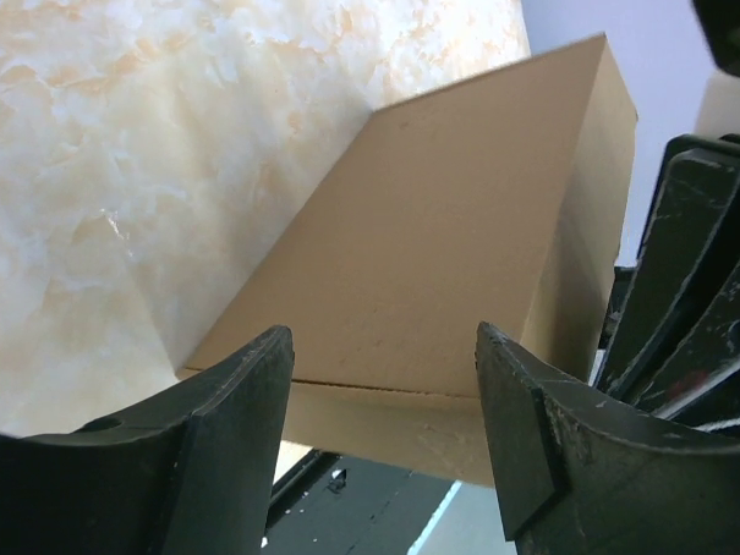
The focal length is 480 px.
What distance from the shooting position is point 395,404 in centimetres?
16.7

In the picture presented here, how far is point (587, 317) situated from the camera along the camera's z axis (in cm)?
19.7

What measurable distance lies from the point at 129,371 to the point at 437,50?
0.42 m

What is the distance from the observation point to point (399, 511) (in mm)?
380

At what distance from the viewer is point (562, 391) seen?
0.09 meters

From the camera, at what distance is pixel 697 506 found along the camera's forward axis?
4.8 centimetres

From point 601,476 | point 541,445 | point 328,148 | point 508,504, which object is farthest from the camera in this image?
point 328,148

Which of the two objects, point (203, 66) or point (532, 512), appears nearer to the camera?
point (532, 512)

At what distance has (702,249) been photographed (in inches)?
5.41

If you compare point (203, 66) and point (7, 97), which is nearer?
point (7, 97)

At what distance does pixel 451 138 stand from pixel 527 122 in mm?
48

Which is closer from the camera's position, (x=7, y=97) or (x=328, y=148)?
(x=7, y=97)

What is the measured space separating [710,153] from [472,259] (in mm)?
87

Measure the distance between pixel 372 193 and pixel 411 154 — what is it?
3.7 centimetres

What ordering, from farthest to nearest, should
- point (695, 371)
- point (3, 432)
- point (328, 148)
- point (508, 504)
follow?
point (328, 148) > point (3, 432) > point (695, 371) > point (508, 504)

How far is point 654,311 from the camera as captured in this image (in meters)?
0.15

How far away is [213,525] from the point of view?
0.08 metres

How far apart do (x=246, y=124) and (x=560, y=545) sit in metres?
0.28

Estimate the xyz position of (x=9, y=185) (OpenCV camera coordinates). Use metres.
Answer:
(-0.152, -0.039, 0.202)

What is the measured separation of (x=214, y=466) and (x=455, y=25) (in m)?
0.55

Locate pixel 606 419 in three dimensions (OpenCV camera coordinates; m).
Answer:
(0.038, 0.023, 0.076)

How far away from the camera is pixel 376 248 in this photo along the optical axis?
24.0 cm

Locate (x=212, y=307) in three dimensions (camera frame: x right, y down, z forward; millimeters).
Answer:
(-89, 17, 272)
